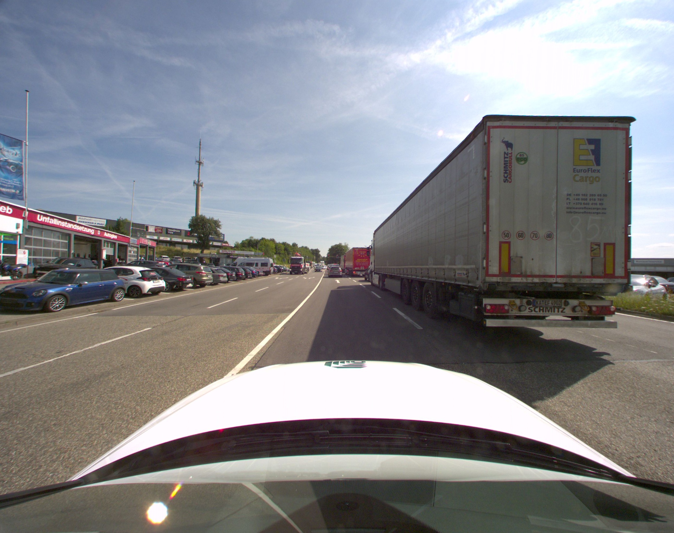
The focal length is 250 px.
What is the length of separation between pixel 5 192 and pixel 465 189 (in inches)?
992

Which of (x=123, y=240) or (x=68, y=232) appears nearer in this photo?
(x=68, y=232)

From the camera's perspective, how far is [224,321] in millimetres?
7231

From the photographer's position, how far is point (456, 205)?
5312 millimetres

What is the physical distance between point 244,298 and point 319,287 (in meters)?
6.20

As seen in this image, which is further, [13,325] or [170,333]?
[13,325]

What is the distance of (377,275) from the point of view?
16.8 m

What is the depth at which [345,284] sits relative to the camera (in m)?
20.8

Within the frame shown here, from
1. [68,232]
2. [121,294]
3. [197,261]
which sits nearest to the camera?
[121,294]

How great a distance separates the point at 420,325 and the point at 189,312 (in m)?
7.93

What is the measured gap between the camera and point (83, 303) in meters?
9.98

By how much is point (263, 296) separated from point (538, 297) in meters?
11.4

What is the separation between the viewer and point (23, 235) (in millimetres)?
16188

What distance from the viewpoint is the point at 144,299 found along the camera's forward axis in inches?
463

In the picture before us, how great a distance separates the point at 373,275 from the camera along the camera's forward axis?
18.4 meters

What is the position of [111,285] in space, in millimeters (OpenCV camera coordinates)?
(-10156, 885, 11134)

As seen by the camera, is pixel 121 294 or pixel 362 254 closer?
pixel 121 294

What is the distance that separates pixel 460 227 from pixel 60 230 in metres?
28.8

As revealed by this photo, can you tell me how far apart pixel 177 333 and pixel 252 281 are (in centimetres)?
2062

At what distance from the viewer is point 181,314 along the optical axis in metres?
8.75

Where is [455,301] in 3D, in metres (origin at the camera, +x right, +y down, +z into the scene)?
(2.83, 0.90, 6.28)

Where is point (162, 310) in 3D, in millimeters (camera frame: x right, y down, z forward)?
(-6642, 1671, 9344)

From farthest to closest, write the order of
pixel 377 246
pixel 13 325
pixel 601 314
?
pixel 377 246, pixel 13 325, pixel 601 314
